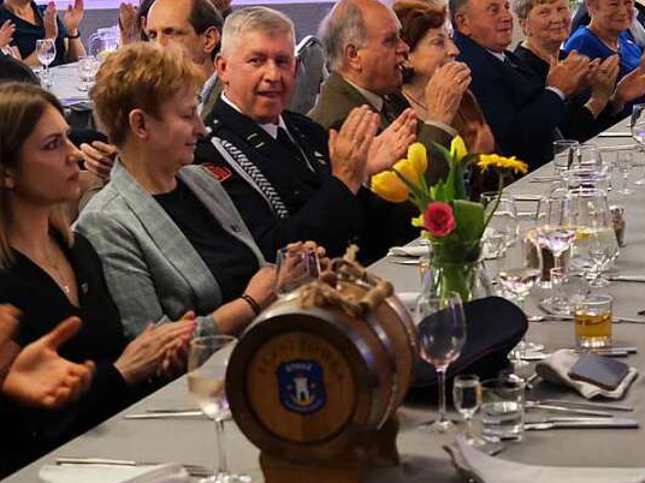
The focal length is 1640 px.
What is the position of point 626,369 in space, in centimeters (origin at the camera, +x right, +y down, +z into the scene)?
(51, 21, 273)

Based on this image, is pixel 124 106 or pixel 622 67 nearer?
pixel 124 106

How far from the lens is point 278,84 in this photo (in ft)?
15.2

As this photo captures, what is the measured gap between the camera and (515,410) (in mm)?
2452

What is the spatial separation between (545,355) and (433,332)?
20.7 inches

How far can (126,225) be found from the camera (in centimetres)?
372

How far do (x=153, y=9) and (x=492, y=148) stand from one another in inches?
53.3

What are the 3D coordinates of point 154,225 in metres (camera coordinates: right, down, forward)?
(-0.38, -0.04, 3.77)

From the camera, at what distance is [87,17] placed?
14437mm

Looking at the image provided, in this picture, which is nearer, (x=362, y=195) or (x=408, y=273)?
(x=408, y=273)

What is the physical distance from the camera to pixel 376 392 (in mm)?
2141

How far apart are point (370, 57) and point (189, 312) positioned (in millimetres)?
1959

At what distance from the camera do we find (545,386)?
2.70 m

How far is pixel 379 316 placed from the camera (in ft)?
7.28

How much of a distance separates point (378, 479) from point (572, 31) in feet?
20.3

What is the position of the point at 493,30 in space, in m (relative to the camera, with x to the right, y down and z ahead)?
(0.68, -0.84, 6.55)

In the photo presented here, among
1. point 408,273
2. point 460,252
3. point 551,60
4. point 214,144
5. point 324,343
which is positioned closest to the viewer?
point 324,343

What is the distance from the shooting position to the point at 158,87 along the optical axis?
3.81 meters

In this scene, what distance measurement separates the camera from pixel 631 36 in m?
8.28

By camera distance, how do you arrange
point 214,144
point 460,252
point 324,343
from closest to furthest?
point 324,343 < point 460,252 < point 214,144

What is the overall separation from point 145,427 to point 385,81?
2821 millimetres

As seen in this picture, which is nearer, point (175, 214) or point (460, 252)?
point (460, 252)

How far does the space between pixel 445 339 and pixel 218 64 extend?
8.00 ft
